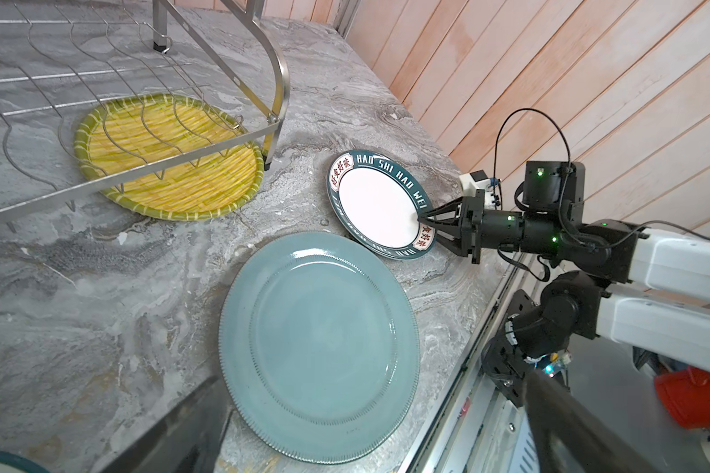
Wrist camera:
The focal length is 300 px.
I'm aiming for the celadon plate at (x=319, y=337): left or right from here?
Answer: Left
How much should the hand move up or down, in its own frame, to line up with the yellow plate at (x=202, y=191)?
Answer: 41 mm down
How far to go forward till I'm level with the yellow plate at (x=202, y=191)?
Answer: 260 mm
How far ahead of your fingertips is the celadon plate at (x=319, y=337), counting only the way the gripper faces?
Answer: 176 mm
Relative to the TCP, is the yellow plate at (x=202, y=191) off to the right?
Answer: No
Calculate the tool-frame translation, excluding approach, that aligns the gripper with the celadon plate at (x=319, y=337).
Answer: 56 mm to the left and 165 mm down
